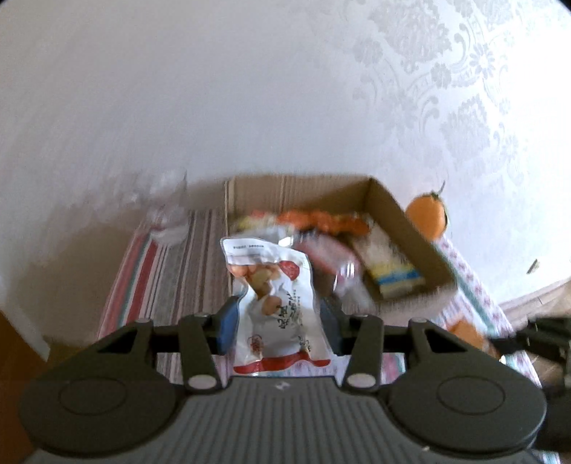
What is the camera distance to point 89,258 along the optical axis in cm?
44.6

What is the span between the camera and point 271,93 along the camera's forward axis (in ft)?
1.136

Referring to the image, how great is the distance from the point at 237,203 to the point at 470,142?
18.60 inches

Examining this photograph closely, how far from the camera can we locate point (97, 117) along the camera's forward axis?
0.306 meters

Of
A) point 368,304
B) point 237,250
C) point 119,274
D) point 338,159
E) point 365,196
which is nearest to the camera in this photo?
point 237,250

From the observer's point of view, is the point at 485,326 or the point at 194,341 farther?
the point at 485,326

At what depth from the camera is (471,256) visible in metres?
0.644

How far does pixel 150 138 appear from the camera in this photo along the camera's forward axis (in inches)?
13.74

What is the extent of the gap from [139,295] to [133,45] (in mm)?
342

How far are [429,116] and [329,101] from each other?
193 mm

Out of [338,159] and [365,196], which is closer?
[338,159]

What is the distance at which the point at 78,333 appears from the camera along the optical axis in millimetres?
579

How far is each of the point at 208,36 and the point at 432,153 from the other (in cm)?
42.7

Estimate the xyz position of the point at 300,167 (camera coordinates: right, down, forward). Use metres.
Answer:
(0.024, -0.103, 0.421)

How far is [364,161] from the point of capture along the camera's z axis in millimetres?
431

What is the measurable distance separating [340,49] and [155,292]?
0.415m

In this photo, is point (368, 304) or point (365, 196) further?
point (365, 196)

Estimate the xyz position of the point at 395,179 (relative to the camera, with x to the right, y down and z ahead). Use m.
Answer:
(0.204, -0.098, 0.463)

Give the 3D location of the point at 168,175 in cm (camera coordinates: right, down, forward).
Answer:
(-17.3, -8.5, 36.5)

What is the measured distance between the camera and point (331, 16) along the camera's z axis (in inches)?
11.22

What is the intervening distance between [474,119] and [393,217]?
0.292 metres

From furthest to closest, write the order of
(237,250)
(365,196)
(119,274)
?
(365,196)
(119,274)
(237,250)

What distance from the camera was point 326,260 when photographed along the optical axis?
0.980ft
